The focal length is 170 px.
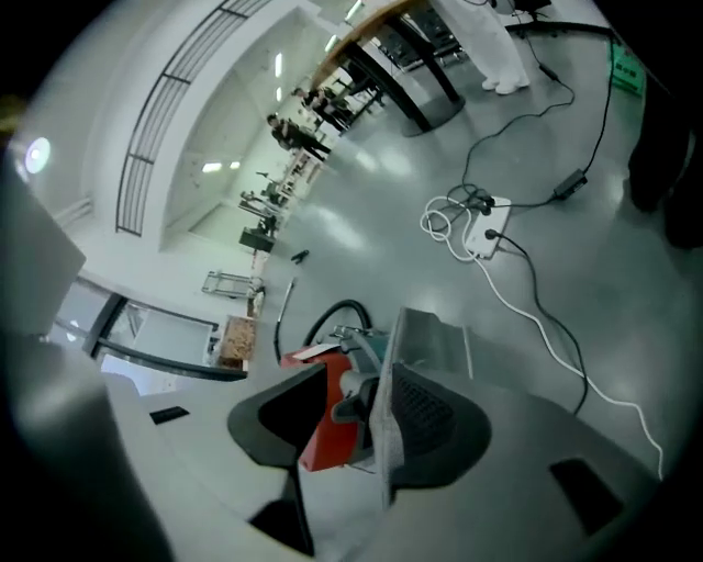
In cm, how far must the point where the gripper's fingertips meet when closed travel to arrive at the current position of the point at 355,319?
68.3

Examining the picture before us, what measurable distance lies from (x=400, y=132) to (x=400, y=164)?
0.456 meters

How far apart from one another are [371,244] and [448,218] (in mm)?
404

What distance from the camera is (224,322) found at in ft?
7.784

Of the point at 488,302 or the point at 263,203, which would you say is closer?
the point at 488,302

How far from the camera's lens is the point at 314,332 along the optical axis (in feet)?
2.745

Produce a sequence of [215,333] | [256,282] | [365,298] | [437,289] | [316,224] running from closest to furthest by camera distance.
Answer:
[437,289]
[365,298]
[316,224]
[215,333]
[256,282]

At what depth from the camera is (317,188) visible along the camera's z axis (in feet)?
6.782

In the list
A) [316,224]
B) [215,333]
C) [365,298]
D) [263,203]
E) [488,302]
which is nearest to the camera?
[488,302]

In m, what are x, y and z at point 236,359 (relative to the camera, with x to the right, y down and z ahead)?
(-1.876, 1.185, 2.183)

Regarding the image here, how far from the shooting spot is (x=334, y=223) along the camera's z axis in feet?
4.241

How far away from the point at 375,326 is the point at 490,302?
0.442 metres

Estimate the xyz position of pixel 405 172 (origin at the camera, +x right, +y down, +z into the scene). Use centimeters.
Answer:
(28.3, -63.2, 82.7)

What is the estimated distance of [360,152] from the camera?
55.64 inches

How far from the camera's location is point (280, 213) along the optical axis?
15.086 ft

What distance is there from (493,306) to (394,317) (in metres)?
0.347

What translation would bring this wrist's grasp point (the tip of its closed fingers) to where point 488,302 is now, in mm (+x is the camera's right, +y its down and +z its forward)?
(389, -1, 303)

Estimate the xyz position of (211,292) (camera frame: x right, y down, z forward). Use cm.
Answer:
(-257.1, 14.6, 244.1)

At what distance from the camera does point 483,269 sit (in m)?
0.438

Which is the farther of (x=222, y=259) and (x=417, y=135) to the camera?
(x=222, y=259)

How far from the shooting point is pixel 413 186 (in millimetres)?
757

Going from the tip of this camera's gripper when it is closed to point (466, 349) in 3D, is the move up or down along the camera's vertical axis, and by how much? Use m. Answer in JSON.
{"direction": "down", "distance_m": 0.137}

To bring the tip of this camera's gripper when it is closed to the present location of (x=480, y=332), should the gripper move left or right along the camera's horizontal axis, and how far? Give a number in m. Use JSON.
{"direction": "right", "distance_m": 0.362}

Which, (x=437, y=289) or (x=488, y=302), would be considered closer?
(x=488, y=302)

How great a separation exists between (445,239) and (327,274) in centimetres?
76.4

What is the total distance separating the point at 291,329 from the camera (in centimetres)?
132.0

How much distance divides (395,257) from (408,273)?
10.9 cm
